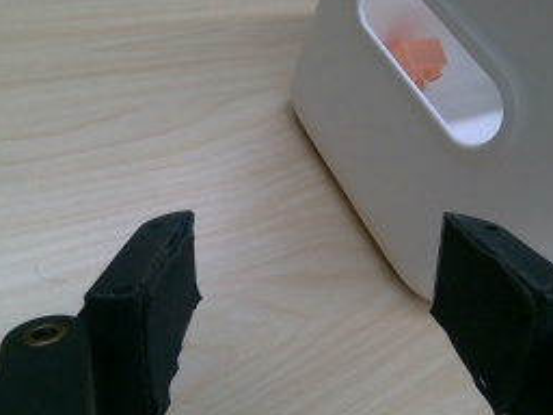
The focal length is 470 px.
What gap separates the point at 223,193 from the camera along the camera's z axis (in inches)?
9.41

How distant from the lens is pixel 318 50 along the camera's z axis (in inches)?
9.26

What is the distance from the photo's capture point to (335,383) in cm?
19.9

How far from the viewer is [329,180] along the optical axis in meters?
0.264

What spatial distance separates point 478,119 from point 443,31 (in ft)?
0.217

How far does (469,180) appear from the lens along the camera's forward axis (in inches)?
6.82

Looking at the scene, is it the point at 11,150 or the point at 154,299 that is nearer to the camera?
the point at 154,299

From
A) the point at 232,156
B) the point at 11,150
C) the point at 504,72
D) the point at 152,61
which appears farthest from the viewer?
the point at 152,61

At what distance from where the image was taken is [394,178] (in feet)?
0.687

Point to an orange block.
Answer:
(420, 61)

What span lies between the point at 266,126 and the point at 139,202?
90 millimetres

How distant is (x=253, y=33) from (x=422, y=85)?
118 mm

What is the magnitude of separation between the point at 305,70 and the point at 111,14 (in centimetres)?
13.3

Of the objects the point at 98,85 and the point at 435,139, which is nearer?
the point at 435,139

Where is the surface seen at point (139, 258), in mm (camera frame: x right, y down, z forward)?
(-24, 9, 81)

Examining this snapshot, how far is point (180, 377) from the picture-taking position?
0.600ft

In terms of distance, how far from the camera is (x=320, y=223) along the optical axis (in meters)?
0.245

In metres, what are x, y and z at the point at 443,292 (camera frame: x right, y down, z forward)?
(0.036, 0.018, 0.099)
